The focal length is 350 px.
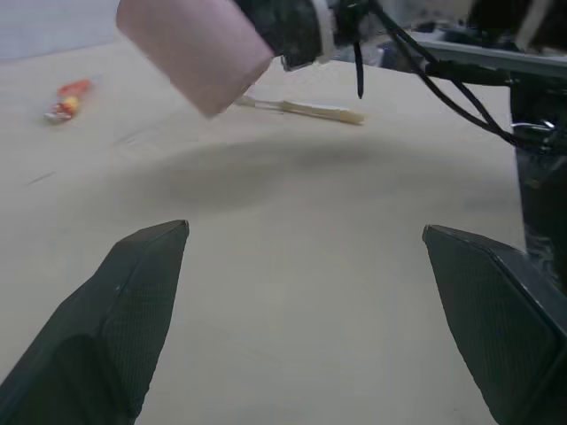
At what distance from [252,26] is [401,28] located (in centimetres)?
12.3

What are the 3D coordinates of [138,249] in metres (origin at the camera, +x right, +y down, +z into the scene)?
(-0.030, 0.007, 0.072)

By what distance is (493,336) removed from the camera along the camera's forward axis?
7.0 centimetres

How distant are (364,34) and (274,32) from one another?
7.9cm

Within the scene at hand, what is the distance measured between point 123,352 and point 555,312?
2.99 inches

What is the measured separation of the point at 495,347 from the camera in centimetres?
6.9

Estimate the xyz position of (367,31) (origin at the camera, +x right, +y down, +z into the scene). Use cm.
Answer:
(6.8, -14.8, 28.1)

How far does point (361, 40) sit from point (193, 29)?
140 millimetres

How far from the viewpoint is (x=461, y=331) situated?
8.1 cm

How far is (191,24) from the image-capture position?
0.722 ft

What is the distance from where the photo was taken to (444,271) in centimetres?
9.2

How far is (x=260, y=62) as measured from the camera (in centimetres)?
23.7

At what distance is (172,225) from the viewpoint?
0.093 meters

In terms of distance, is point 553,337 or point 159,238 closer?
point 553,337

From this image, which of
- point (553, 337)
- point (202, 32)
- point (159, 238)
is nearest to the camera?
point (553, 337)

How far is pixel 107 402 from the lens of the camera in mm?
62

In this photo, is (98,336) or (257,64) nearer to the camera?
(98,336)

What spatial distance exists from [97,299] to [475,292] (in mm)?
77

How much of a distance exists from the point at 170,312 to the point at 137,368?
0.065 ft

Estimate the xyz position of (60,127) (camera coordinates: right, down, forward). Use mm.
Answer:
(-251, -98, 389)

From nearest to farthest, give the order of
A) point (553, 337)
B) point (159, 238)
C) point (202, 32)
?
point (553, 337)
point (159, 238)
point (202, 32)

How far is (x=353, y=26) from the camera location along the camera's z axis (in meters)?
0.275

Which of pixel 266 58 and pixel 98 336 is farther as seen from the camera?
pixel 266 58
